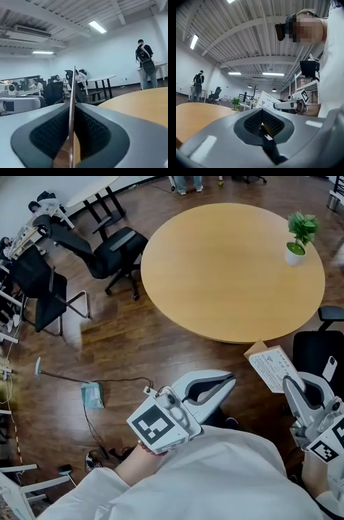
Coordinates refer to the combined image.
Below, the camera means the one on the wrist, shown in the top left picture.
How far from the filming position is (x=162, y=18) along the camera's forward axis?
8.564 feet

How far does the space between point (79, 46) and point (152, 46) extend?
137.75 inches

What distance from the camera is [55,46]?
4.55m

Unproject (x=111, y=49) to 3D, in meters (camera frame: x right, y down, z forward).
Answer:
(1.295, -1.532, 4.122)

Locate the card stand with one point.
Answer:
[72,119]

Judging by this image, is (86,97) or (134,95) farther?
(86,97)

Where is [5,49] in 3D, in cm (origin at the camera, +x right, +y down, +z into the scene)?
(-381.0, -142.8, 357.8)

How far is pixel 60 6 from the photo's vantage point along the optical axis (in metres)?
2.00

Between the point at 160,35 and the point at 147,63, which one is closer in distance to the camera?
the point at 147,63

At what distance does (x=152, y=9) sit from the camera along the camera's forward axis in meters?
2.67

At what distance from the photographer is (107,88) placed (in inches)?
172.40

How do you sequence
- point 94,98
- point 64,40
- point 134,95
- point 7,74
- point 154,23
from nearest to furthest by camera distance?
point 134,95 < point 94,98 < point 154,23 < point 7,74 < point 64,40

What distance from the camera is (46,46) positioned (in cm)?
474.0

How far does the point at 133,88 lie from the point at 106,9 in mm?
3143

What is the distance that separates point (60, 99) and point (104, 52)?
3289 millimetres

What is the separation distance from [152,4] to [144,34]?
1311 millimetres

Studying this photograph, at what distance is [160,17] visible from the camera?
262.9cm

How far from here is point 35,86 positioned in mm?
3540
